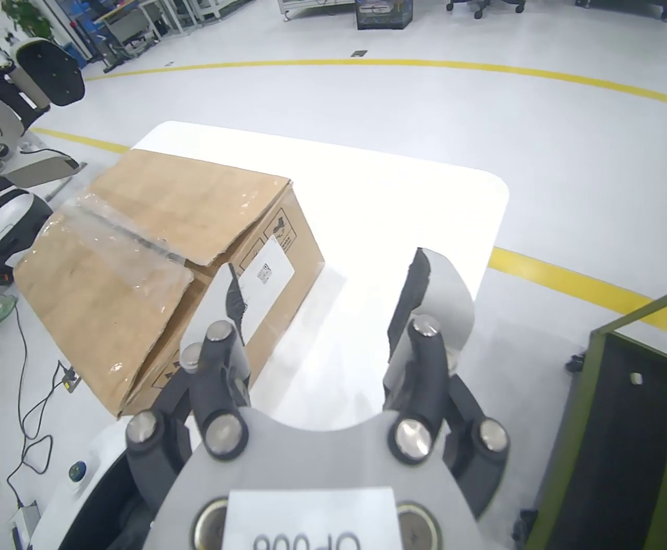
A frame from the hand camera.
how far away is the box at <155, 207> from the point at <222, 74>
Use centimeters. Leave out the unit. 293.6
Given the point at <201, 253> and the point at <226, 81>, return the one farther from the camera. point at <226, 81>
Less than 20 centimetres from the camera: is that where the box at <155, 207> is? (Y/N) N
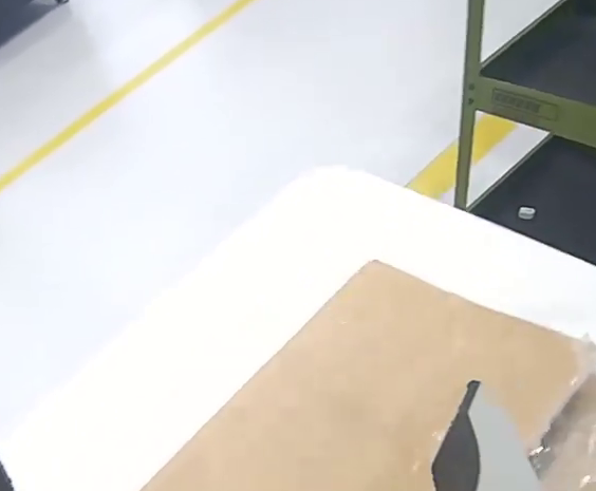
how far away is the point at <205, 81> from the point at <107, 126>
Use centimeters. Leave out the unit. 43.0
Given the point at <107, 126> and the point at <466, 480>, return the one farther from the camera. point at <107, 126>
Less than 400 centimetres from the camera: is that where the point at <135, 211> is? (Y/N) Y
